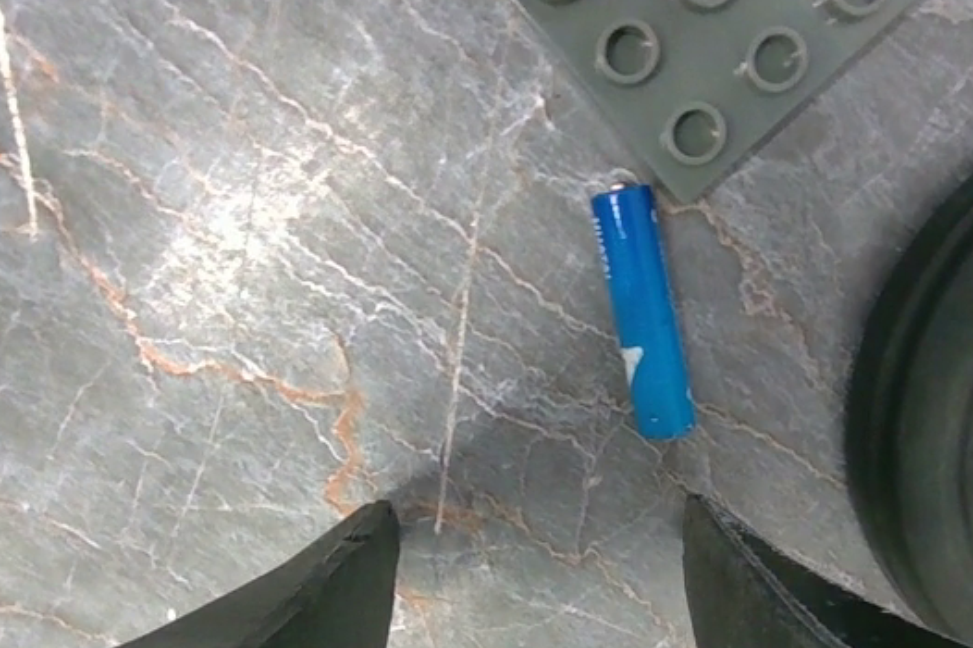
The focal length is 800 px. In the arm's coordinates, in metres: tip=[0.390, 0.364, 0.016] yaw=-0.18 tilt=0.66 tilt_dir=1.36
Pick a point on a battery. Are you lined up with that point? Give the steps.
Battery: pixel (622, 206)
Where the gripper would land if it went straight down: (537, 508)
Gap right in the image ~ 0.013 m
Gap up in the image ~ 0.055 m
Image right, in the arm's axes = (cos(yaw), sin(yaw)) = (cos(-0.18), sin(-0.18)) = (0.984, -0.179)
Image up, in the arm's axes = (-sin(yaw), cos(yaw)) = (0.179, 0.984)
Move = gap right * image right + gap up * image up = 0.013 * (0.984, -0.179) + 0.055 * (0.179, 0.984) = (0.023, 0.052) m
New position = tip + move = (0.390, 0.364) + (0.023, 0.052) = (0.413, 0.416) m
Length of the move = sqrt(0.023**2 + 0.052**2) = 0.057 m
Lined up (within 0.02 m)? 0.057 >= 0.02, so no
